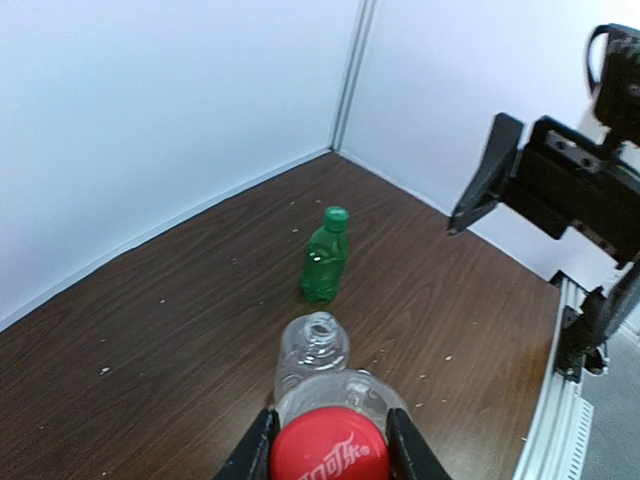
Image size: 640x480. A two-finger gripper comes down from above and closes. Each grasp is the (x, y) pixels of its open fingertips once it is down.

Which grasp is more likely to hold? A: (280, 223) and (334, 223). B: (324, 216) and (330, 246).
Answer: B

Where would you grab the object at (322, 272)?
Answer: [[306, 235], [360, 237]]

